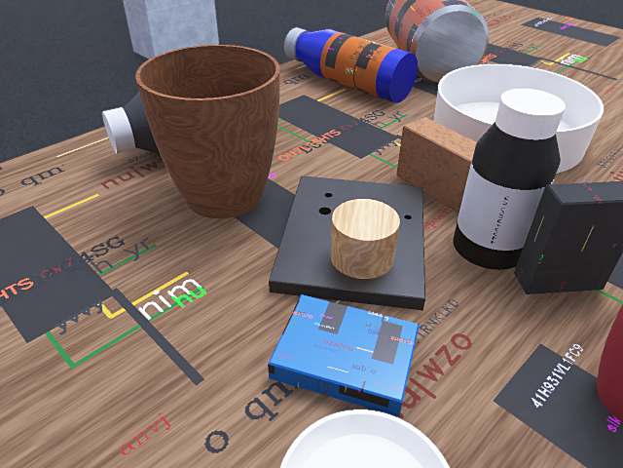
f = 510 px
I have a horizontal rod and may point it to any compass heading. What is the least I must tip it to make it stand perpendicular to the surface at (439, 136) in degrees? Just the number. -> 90
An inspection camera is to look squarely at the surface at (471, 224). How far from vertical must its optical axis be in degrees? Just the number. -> 90
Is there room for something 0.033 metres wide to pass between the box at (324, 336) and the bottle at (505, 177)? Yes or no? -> yes
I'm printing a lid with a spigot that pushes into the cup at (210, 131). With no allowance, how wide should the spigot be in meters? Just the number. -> 0.077
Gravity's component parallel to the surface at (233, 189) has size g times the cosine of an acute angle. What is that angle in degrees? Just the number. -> 13
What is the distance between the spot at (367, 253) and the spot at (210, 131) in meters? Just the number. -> 0.107
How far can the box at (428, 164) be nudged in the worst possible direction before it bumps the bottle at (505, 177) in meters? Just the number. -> 0.011
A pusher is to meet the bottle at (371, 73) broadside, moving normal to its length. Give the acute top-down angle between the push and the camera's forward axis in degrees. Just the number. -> 41
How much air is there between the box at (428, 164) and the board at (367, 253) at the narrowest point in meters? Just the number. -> 0.006
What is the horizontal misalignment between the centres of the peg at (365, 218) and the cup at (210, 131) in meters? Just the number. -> 0.114
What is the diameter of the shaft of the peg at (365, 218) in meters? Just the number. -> 0.036
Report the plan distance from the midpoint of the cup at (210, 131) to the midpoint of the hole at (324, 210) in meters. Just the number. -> 0.074
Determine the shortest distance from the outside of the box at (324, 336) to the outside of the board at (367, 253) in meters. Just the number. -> 0.010
